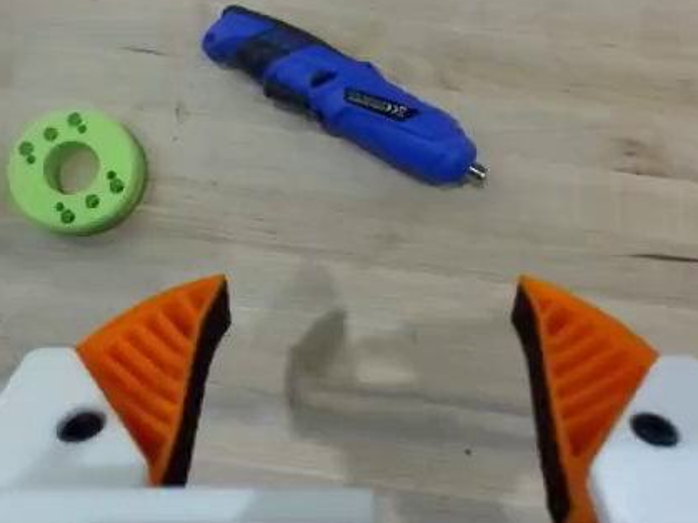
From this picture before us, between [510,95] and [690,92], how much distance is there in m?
0.13

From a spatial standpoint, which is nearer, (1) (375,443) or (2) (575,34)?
(1) (375,443)

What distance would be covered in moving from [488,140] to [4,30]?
370 millimetres

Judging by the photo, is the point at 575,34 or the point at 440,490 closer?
the point at 440,490

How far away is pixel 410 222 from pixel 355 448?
160 millimetres

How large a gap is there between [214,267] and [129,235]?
65 mm

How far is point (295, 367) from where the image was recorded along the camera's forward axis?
41.9 centimetres

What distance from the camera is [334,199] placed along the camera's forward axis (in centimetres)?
43.5

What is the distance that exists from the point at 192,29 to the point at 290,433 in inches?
11.95

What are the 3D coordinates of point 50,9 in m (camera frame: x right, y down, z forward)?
(-0.225, -0.191, 0.456)

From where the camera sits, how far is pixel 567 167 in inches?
17.22

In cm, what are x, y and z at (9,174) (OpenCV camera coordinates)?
(-23.3, -6.0, 41.7)

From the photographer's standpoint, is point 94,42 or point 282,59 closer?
point 282,59

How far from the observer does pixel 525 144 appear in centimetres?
44.0

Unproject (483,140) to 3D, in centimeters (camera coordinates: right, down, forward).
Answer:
(9.8, -8.8, 44.1)

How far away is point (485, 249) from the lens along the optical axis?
42.9cm

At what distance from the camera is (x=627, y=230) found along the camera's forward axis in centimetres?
43.0

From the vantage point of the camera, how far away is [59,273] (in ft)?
1.40

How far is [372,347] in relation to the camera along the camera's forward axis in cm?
42.0

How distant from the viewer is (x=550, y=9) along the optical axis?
455 mm

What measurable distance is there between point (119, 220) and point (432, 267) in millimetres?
223
